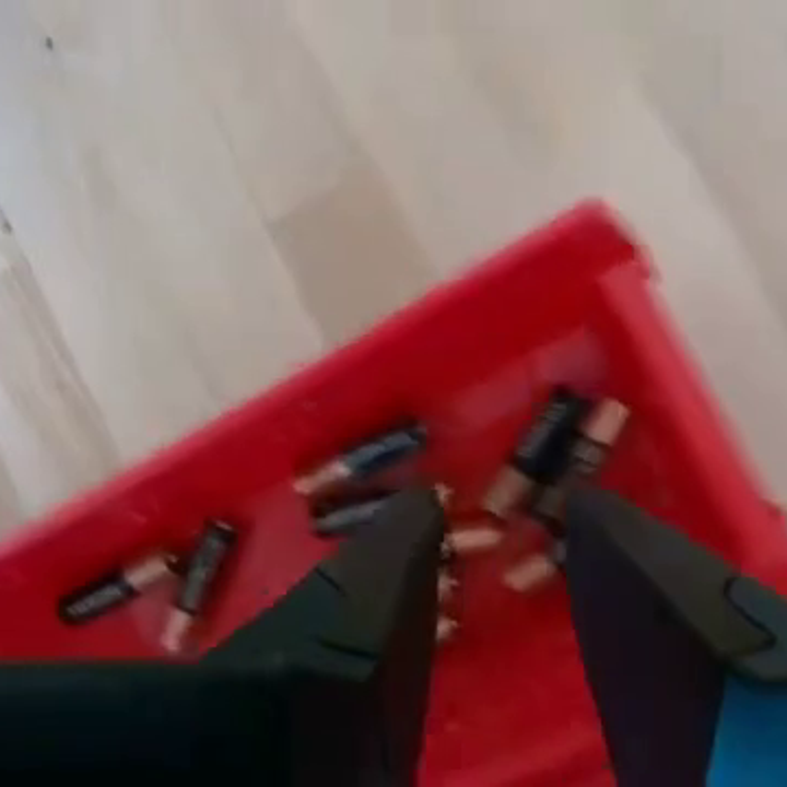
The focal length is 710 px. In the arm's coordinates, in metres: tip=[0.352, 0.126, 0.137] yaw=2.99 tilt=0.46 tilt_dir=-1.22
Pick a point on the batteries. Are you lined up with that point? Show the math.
Batteries: pixel (477, 534)
Where the gripper would land: (566, 462)
Error right in the image: about -0.030 m
Error up in the image: about -0.025 m
Image right, in the arm's axes = (cos(yaw), sin(yaw)) = (cos(2.99), sin(2.99)) = (-0.989, 0.151)
Image up, in the arm's axes = (-sin(yaw), cos(yaw)) = (-0.151, -0.989)
Move = error right * image right + error up * image up = -0.030 * (-0.989, 0.151) + (-0.025) * (-0.151, -0.989) = (0.033, 0.020) m
Goal = tip + move = (0.352, 0.126) + (0.033, 0.020) = (0.385, 0.146) m
Distance to move = sqrt(0.033^2 + 0.020^2) = 0.039 m
Lined up (within 0.02 m)? 0.039 >= 0.02, so no
